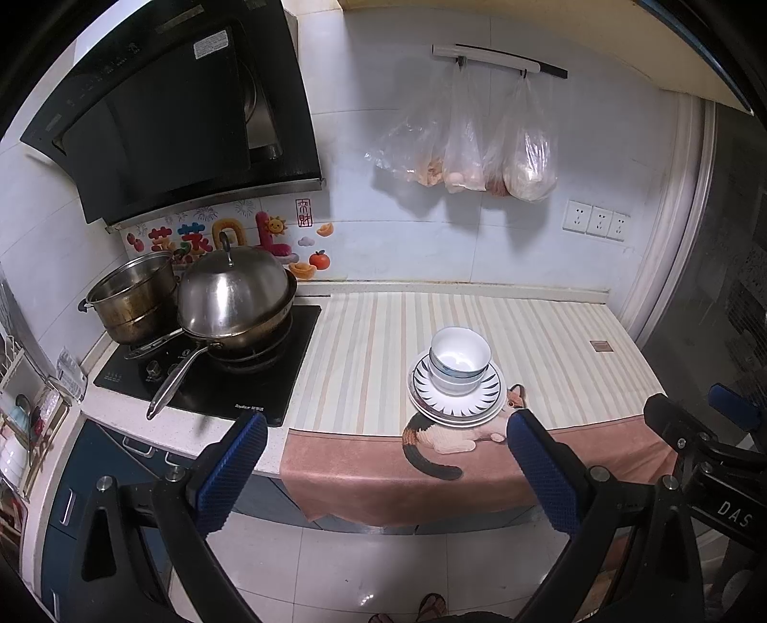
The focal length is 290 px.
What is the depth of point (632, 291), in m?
0.707
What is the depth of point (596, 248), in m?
0.703
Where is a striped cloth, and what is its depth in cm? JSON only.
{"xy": [366, 340], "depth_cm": 70.2}
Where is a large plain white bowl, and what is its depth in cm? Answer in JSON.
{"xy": [459, 351], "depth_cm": 54.8}
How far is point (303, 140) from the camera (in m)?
0.493
